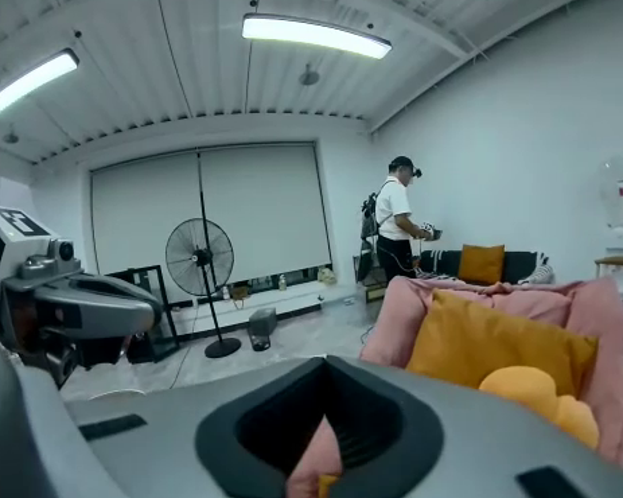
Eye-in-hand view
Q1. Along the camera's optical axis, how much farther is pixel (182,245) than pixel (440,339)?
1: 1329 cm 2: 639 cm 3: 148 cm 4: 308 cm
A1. 3

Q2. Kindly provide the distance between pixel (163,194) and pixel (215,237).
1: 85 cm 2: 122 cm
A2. 2

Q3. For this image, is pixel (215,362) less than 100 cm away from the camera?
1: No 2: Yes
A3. 1

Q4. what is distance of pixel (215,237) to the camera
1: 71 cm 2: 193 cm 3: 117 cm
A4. 2

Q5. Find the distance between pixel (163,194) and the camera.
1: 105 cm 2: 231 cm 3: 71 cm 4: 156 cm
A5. 2

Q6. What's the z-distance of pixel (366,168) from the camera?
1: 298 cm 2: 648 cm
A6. 1

